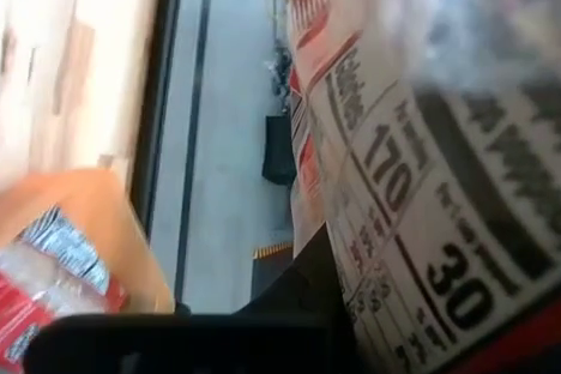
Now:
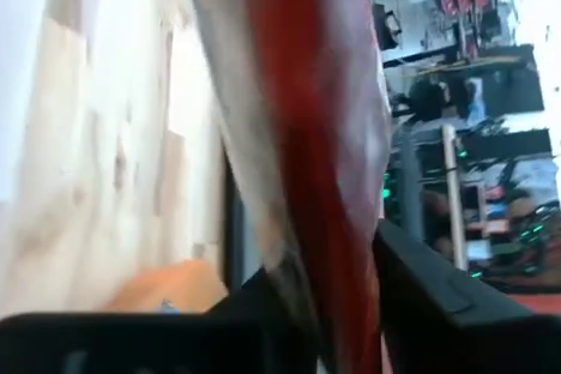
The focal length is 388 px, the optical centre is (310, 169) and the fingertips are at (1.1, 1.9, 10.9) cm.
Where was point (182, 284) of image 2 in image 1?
[86, 195]
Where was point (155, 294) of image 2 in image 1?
[49, 200]
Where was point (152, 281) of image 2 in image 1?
[46, 185]
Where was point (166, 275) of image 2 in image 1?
[63, 181]
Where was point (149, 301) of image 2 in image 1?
[41, 206]
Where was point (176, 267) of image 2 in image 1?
[77, 175]
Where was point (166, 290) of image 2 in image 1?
[63, 198]
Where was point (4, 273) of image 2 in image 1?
out of view
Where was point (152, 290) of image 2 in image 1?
[46, 196]
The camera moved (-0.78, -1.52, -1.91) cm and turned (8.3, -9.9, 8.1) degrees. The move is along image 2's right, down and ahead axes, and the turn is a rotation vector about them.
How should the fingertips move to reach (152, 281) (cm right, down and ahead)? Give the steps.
In image 1: (46, 185)
Lens distortion: small, but the parallax is too slight for a reliable depth
Depth by eye ≈ 32.3 cm
Right of the camera = (x - centre x) × depth / focal length = (152 - 310) × 32.3 / 388 = -13.2 cm
Down from the camera = (y - centre y) × depth / focal length = (281 - 169) × 32.3 / 388 = 9.3 cm
Offset = (right, down, depth) - fingertips = (-13.2, 9.3, 32.3) - (1.1, 1.9, 10.9) = (-14.3, 7.4, 21.4) cm
Is that point where the fingertips would close? no
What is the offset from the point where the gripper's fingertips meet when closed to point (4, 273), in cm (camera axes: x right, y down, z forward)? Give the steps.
In image 1: out of view, so can't triangulate
Depth by eye ≈ 25.6 cm
Right of the camera ≈ -20.5 cm
Down from the camera ≈ 7.0 cm
Offset = (right, down, depth) - fingertips = (-20.5, 7.0, 25.6) - (1.1, 1.9, 10.9) = (-21.6, 5.1, 14.7) cm
Is that point where the fingertips would close? no
